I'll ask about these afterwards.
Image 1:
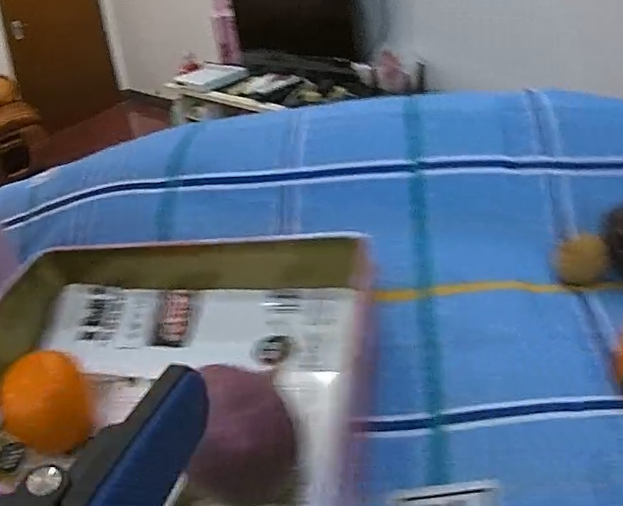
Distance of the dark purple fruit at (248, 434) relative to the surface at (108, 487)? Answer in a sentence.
The actual distance between the surface at (108, 487) and the dark purple fruit at (248, 434) is close to 3.4 in.
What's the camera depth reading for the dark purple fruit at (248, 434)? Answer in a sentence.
The camera is separated from the dark purple fruit at (248, 434) by 6.1 in.
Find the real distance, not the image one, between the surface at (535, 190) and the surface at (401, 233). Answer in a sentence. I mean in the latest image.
The surface at (535, 190) and the surface at (401, 233) are 3.2 in apart.
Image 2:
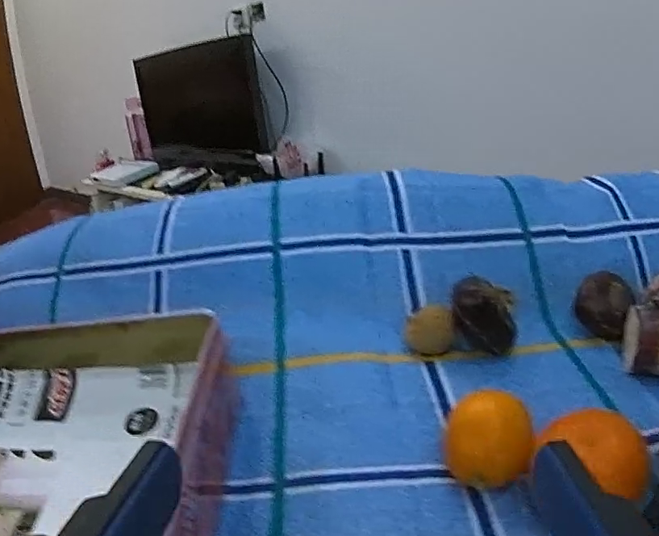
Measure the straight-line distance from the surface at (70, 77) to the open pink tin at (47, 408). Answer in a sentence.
The distance separating the surface at (70, 77) and the open pink tin at (47, 408) is roughly 130.9 in.
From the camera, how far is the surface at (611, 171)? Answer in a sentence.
The distance from the camera to the surface at (611, 171) is 43.0 in.
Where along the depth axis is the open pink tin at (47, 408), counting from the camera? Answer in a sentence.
The distance between the camera and the open pink tin at (47, 408) comes out to 9.5 in.
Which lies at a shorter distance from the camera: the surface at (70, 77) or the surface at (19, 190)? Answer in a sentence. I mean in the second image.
Measured from the camera, the closer of the surface at (70, 77) and the surface at (19, 190) is the surface at (70, 77).
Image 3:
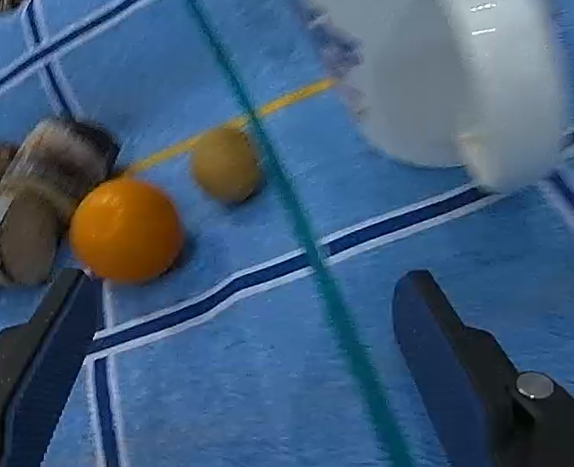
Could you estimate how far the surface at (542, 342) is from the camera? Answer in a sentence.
The image puts the surface at (542, 342) at a depth of 5.0 in.
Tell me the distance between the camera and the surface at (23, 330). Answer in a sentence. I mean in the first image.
The distance between the camera and the surface at (23, 330) comes out to 10.3 in.
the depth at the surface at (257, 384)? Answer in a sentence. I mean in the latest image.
The distance between the lens and the surface at (257, 384) is 5.6 in.
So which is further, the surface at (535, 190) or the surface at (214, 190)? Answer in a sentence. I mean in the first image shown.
Of the two, the surface at (535, 190) and the surface at (214, 190), the farther is the surface at (214, 190).
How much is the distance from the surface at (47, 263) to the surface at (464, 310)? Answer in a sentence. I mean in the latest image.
A straight line from the surface at (47, 263) to the surface at (464, 310) would be 5.9 in long.
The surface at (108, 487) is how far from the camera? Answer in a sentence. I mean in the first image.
Relative to the camera, the surface at (108, 487) sits at a depth of 2.8 in.
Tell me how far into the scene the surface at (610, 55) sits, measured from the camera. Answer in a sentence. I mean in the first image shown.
The depth of the surface at (610, 55) is 42.6 in.
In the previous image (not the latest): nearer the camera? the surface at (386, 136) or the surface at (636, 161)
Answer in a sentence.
In the comparison between the surface at (386, 136) and the surface at (636, 161), the closer to the camera is the surface at (636, 161).
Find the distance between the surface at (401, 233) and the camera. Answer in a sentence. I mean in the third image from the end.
The image puts the surface at (401, 233) at a depth of 11.1 in.
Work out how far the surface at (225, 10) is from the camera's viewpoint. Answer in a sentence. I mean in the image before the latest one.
Relative to the camera, the surface at (225, 10) sits at a depth of 67.9 in.
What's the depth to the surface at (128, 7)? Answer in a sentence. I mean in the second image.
The surface at (128, 7) has a depth from the camera of 83.4 in.
